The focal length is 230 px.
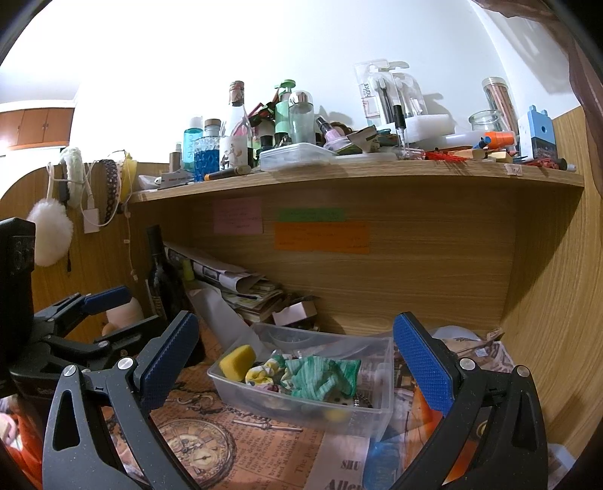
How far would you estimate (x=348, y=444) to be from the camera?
21.9cm

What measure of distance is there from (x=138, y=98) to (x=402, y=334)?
1143 millimetres

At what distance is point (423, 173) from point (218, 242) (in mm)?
515

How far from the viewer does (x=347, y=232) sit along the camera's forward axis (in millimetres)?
448

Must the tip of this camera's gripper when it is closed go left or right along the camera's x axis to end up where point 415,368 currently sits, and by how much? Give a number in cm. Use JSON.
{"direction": "right", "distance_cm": 5.0}

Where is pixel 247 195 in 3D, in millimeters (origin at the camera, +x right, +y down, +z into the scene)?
(-112, -125, 519)

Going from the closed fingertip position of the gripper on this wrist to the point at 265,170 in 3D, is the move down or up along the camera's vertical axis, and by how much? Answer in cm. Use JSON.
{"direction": "up", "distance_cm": 12.3}

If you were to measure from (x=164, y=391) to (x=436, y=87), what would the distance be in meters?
0.562

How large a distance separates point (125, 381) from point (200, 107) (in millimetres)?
707

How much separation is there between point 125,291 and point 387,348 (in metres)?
0.392

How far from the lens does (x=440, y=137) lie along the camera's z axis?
0.215 meters

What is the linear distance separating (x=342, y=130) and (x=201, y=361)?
0.515 m

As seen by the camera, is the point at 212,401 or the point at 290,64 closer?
the point at 212,401

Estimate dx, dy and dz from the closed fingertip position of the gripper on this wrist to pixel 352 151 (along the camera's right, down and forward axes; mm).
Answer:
(60, -141, 98)

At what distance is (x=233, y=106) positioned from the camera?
1.019 ft

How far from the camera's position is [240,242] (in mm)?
556

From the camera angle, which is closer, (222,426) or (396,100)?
(222,426)

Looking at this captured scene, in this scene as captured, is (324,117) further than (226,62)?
No

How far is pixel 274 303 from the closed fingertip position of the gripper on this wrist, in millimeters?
369

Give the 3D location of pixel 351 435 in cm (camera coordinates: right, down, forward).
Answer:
(7.5, 25.1, 23.3)

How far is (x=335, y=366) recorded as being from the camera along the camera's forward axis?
0.938 feet

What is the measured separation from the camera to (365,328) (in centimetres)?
47.3

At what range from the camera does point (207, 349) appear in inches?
16.41

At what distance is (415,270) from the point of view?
40.8 centimetres

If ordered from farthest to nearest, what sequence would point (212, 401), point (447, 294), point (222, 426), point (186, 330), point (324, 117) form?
point (324, 117), point (447, 294), point (212, 401), point (222, 426), point (186, 330)

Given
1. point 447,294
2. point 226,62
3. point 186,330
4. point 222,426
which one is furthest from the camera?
point 226,62

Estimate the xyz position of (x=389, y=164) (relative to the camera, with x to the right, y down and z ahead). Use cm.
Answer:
(8.9, -8.2, 19.9)
